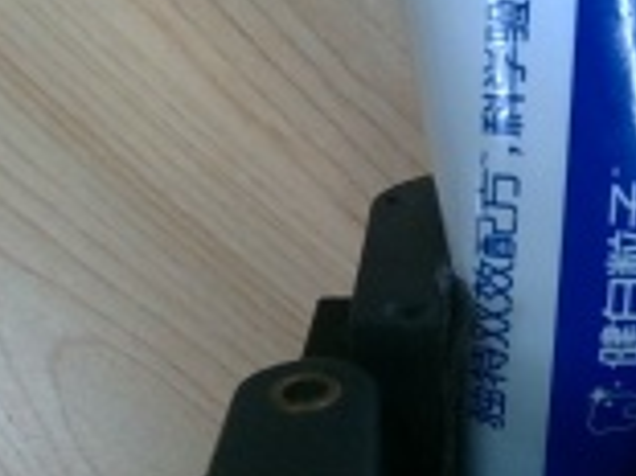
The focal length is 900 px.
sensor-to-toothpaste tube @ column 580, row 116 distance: 70 mm
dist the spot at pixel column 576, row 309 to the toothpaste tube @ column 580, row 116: 17 mm
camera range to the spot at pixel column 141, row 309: 178 mm
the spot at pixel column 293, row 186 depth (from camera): 172 mm
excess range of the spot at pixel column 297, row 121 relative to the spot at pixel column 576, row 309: 97 mm
